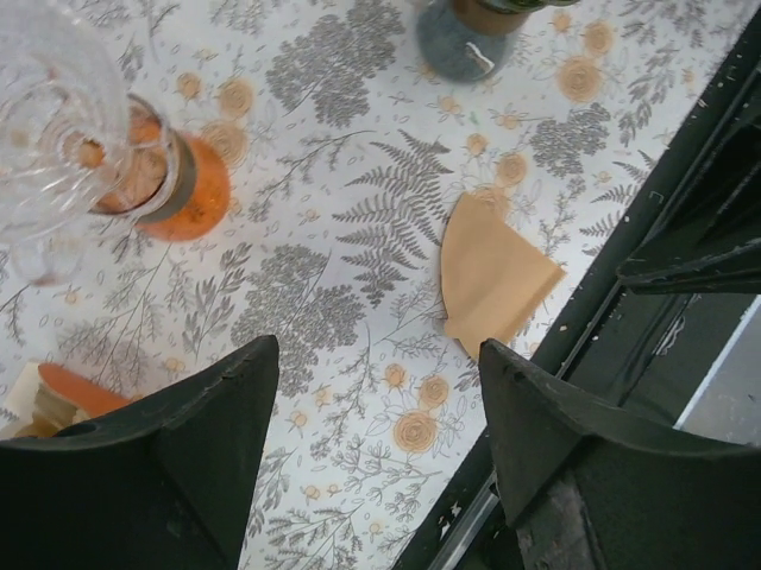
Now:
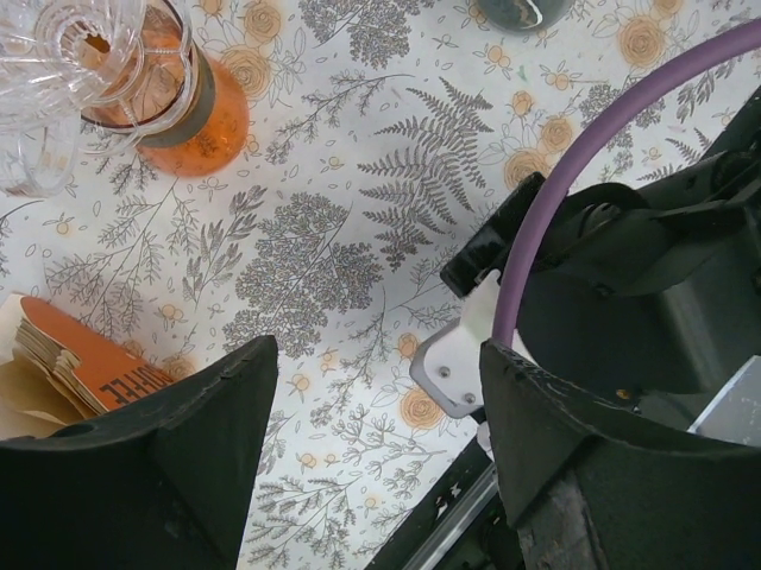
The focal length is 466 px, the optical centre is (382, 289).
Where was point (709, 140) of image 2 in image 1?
[653, 160]
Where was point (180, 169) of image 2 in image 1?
[172, 235]
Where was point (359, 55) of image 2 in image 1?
[324, 118]
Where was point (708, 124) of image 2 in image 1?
[650, 145]
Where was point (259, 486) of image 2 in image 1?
[268, 521]
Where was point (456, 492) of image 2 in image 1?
[456, 511]
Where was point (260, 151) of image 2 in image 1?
[243, 211]
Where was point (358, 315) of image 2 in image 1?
[346, 351]
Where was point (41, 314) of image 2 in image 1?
[56, 378]
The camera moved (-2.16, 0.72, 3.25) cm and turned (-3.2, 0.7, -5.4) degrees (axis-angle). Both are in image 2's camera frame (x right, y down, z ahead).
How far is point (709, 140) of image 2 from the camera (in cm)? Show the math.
Same point in image 1: (653, 160)
Lens distortion: small
With the camera's turn undone = (653, 160) rotated by (3.2, -0.7, 5.4) degrees = (662, 159)
Disparity in x = 662 - 709 = -47 px
Pixels from centre = 662 - 382 = 280 px
Depth = (focal length * move right - pixels from centre * move ahead) / disparity = (466 * (-2.16) - 280 * 3.25) / (-47) = (-1006.56 - 910) / (-47) = -1916.56 / (-47) = 40.8 cm
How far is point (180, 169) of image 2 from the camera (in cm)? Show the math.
Same point in image 1: (172, 235)
Lens distortion: small
With the camera's turn undone = (172, 235) rotated by (3.2, -0.7, 5.4) degrees = (170, 188)
Disparity in y = 188 - 169 = 19 px
Pixels from centre = 188 - 289 = -101 px
Depth = (focal length * move down - pixels from centre * move ahead) / disparity = (466 * 0.72 - (-101) * 3.25) / 19 = (335.52 - (-328.25)) / 19 = 663.77 / 19 = 34.9 cm
